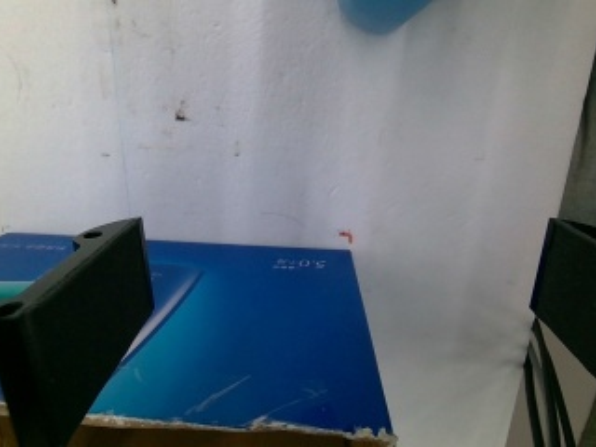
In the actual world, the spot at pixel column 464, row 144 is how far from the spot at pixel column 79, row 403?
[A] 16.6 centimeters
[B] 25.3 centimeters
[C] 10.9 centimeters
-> B
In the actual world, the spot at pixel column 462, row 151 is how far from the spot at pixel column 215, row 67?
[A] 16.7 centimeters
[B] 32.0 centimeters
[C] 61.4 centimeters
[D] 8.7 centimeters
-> A
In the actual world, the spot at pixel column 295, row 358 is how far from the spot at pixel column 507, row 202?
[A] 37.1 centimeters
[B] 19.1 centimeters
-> B
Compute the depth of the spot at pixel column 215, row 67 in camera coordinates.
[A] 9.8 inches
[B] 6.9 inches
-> A
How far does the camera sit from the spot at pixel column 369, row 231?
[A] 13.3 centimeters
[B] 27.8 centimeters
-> B
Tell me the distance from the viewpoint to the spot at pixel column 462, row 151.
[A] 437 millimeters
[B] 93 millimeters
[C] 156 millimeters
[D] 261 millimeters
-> D
